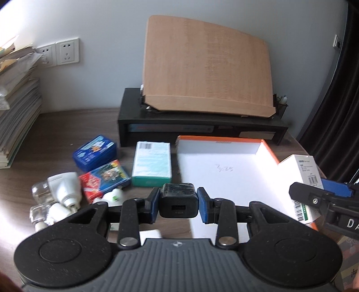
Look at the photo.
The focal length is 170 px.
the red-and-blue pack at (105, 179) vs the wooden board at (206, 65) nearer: the red-and-blue pack
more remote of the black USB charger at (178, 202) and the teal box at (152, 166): the teal box
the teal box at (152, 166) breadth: 2.8 inches
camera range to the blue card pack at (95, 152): 12.1 inches
